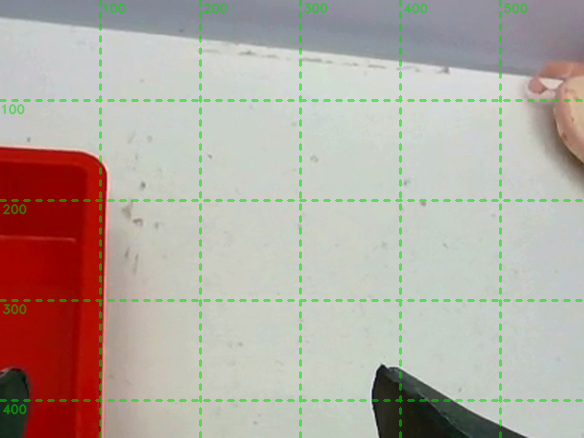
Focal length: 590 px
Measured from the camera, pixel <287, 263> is 19in away.
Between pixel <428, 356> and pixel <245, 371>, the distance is 6in.
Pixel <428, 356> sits 18in from the camera.
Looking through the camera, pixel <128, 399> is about 14in away.
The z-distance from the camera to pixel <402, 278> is 19in.
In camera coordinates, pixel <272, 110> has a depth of 23in.
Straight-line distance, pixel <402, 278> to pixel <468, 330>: 3in.
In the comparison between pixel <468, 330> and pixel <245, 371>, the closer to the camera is pixel <245, 371>.
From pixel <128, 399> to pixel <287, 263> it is 7in.
